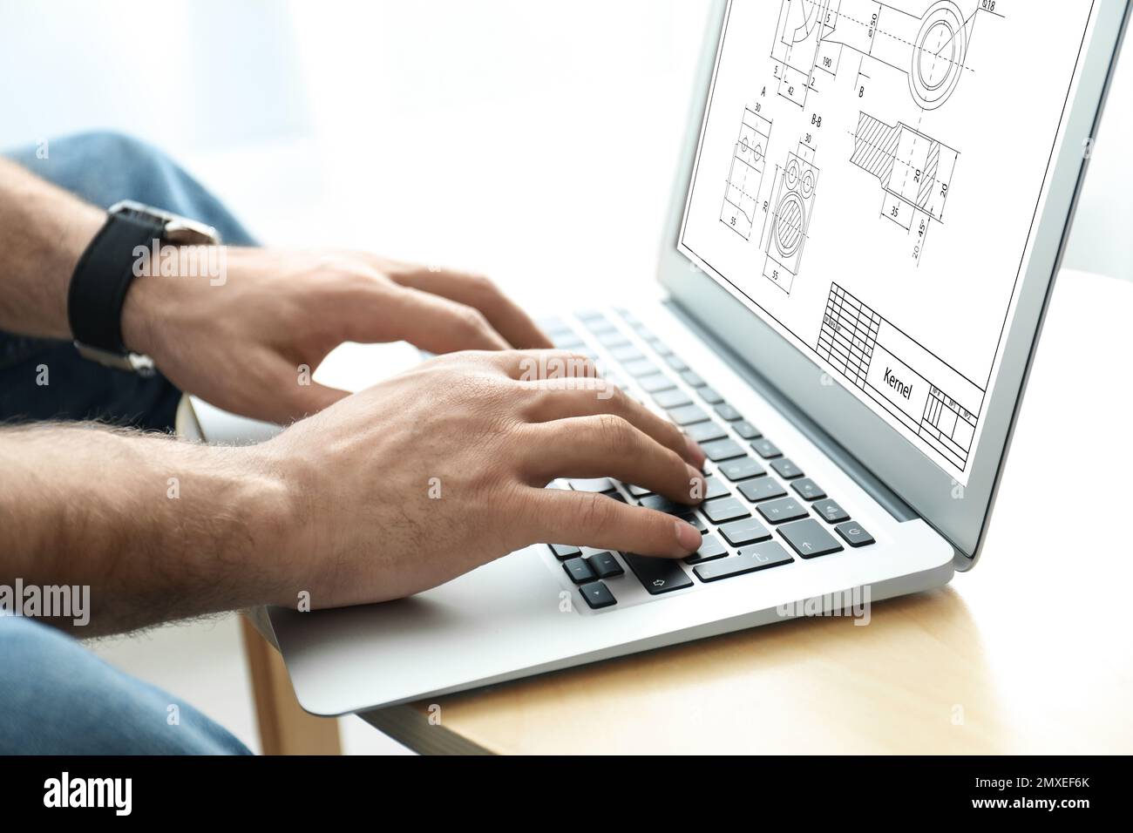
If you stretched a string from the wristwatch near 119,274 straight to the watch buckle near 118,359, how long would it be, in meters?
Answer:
about 0.032 m
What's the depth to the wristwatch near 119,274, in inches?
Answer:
about 24.2 in
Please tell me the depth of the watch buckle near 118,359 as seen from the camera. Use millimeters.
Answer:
about 616 mm
